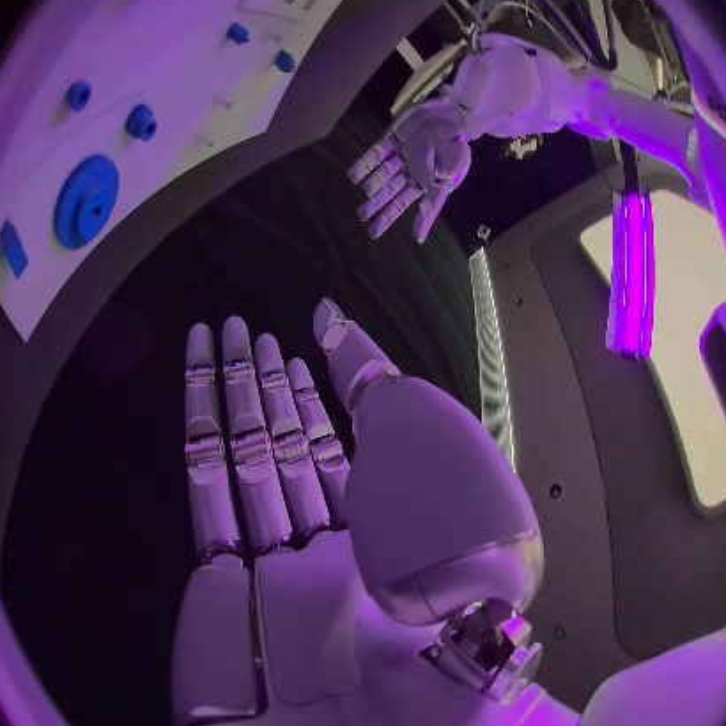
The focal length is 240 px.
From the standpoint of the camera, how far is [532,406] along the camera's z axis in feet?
4.264

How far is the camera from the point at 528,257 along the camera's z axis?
206.6 centimetres

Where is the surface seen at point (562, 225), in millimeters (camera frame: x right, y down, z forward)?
(2043, -1202, 1820)

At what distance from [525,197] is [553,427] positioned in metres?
2.466

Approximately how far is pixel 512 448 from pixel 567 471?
0.379 meters

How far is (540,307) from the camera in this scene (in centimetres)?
164.3

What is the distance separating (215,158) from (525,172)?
3.250 m

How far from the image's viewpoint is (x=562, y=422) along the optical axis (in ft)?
3.532

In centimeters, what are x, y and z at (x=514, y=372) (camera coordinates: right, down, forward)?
(112.7, 4.2, 156.1)

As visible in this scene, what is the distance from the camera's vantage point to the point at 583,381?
1.069 metres

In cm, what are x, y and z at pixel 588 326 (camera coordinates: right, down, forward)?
(154.0, -23.7, 118.6)

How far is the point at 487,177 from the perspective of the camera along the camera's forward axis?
2.413 m

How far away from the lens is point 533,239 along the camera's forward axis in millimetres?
2134

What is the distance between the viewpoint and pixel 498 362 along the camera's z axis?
1.729 m

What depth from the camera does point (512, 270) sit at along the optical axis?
2204 millimetres
